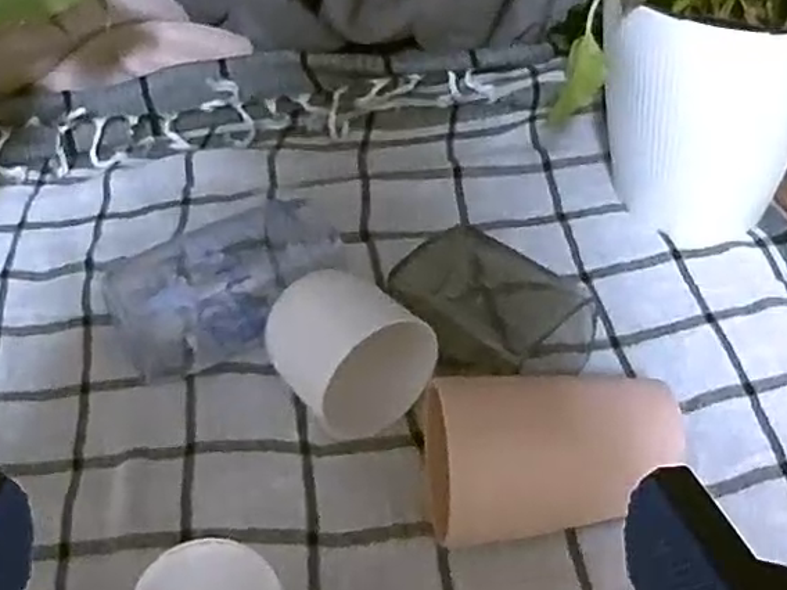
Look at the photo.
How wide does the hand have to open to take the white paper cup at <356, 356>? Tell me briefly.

Somewhere near 64 millimeters.

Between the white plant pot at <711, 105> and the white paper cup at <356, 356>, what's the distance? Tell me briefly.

My estimate is 235 millimeters.

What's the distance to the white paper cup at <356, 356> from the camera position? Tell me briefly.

Maybe 385 millimeters.

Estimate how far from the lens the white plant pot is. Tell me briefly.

Around 424 millimeters.

